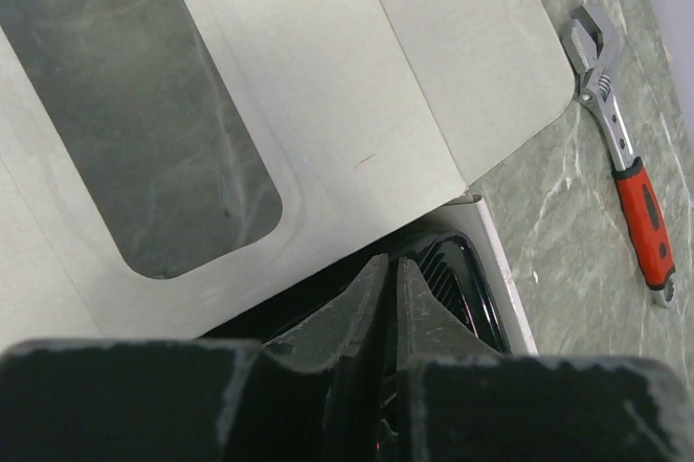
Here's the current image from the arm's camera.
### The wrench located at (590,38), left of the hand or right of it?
right

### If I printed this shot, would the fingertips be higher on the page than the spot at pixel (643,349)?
yes

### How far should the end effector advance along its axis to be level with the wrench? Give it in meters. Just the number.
0.218

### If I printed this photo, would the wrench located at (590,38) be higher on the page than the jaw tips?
yes

